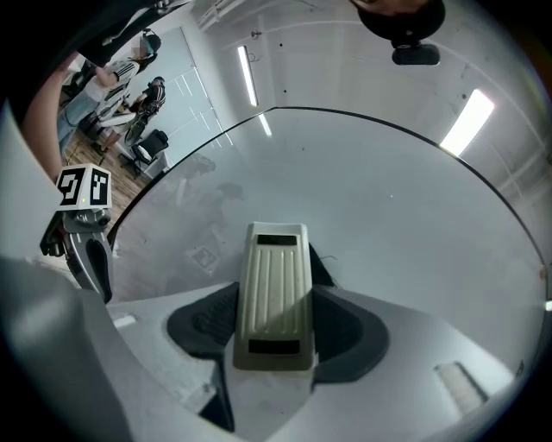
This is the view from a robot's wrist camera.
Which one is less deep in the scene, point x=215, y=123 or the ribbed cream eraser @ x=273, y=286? ribbed cream eraser @ x=273, y=286
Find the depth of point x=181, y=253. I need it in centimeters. 17.5
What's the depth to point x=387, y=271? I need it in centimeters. 10.4
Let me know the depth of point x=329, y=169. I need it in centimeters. 19.7
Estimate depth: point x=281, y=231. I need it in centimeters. 10.7
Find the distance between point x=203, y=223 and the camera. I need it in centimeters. 19.9
